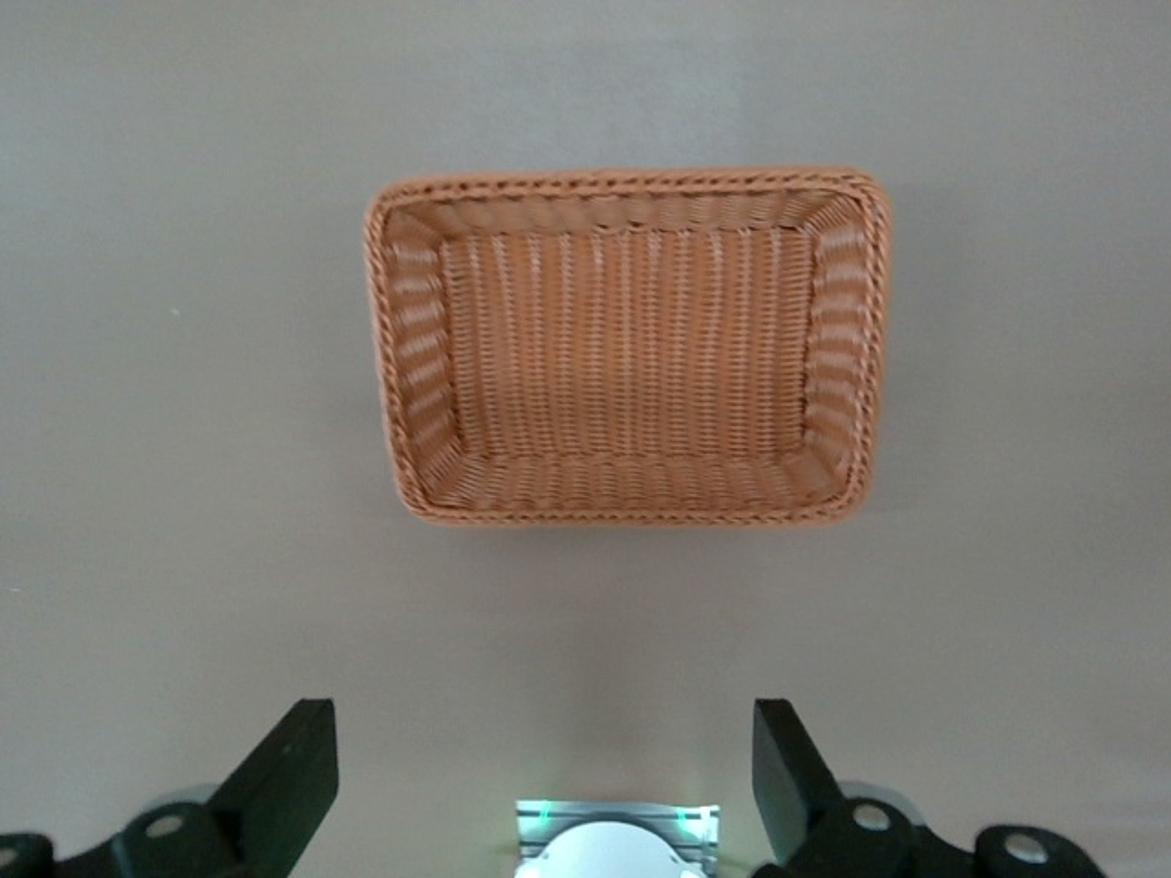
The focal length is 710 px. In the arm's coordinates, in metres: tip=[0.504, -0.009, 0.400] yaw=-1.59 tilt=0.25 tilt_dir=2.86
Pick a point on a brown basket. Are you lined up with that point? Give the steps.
Brown basket: at (615, 346)
Spot straight below the gripper: (610, 357)
Gap right in the picture ≈ 0.004 m
Gap up in the picture ≈ 0.008 m
Picture right, in the arm's axes = (cos(yaw), sin(yaw)) = (cos(-1.59), sin(-1.59)) = (-0.019, -1.000)
Picture up, in the arm's axes = (-sin(yaw), cos(yaw)) = (1.000, -0.019)
Move = gap right × picture right + gap up × picture up = 0.004 × (-0.019, -1.000) + 0.008 × (1.000, -0.019) = (0.008, -0.004) m
New position = tip + move = (0.504, -0.009) + (0.008, -0.004) = (0.512, -0.013) m
Distance to move = √(0.008² + (-0.004)²) = 0.009 m
Lined up (within 0.02 m)? 0.009 < 0.02, so yes
